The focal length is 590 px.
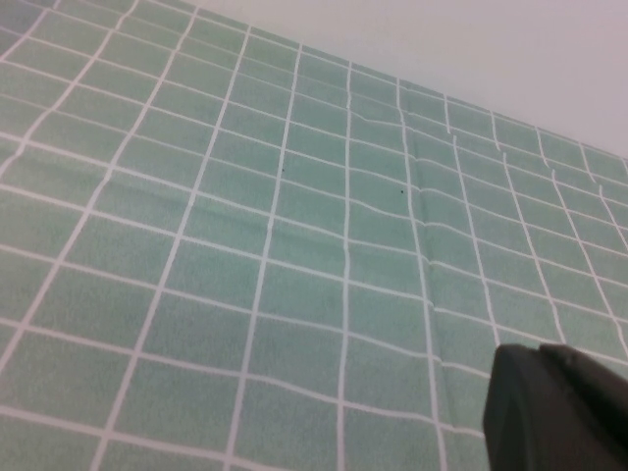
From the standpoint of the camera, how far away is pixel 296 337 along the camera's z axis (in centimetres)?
34.0

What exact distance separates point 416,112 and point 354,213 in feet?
0.759

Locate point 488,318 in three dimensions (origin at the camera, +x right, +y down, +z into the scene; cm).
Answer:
(12.3, 5.1, 40.7)

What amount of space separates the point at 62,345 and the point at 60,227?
3.27 inches

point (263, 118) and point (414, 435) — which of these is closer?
point (414, 435)

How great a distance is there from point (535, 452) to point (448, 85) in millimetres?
657

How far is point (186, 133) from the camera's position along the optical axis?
0.456 m

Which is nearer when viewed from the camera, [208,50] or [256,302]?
[256,302]

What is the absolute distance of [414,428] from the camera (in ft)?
1.045

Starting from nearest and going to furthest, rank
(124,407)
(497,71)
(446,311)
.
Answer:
(124,407), (446,311), (497,71)

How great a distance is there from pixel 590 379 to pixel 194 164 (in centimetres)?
36.5

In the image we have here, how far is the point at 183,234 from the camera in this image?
372 millimetres

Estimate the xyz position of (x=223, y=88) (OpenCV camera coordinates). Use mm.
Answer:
(-75, -138, 531)

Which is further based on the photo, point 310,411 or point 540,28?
point 540,28

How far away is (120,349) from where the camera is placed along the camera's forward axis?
0.976 ft

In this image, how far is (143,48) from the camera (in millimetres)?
533

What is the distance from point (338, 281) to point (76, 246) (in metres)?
0.160

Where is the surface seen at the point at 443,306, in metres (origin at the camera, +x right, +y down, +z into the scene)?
(0.091, 0.043, 0.400)

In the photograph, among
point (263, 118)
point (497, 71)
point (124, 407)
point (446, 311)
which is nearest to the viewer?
point (124, 407)

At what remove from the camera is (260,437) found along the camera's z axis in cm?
28.7

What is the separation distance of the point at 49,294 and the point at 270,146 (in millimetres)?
230

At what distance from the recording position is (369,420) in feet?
1.028

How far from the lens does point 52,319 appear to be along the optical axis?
0.297 meters
